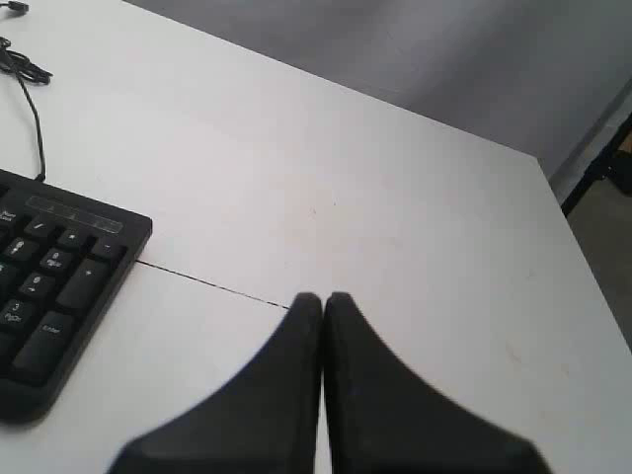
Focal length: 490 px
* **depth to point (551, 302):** 42.7 cm
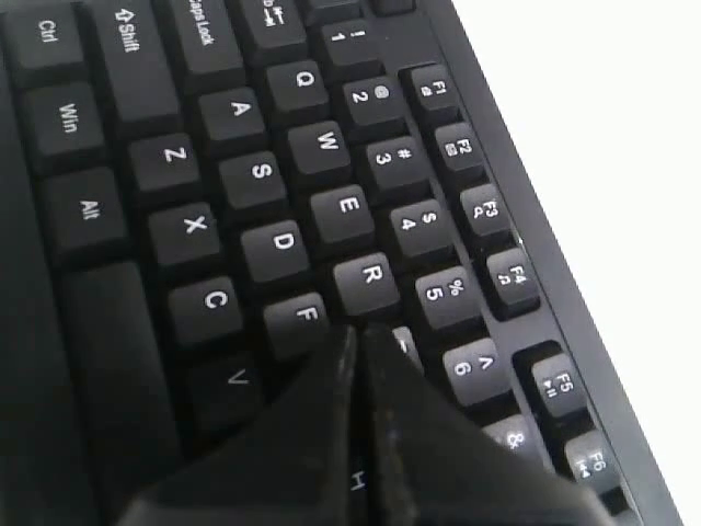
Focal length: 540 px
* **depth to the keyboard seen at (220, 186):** 13.5 cm
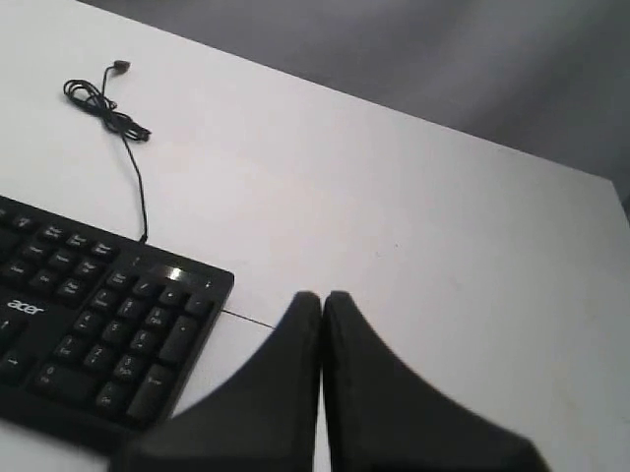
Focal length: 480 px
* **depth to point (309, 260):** 42.5 cm
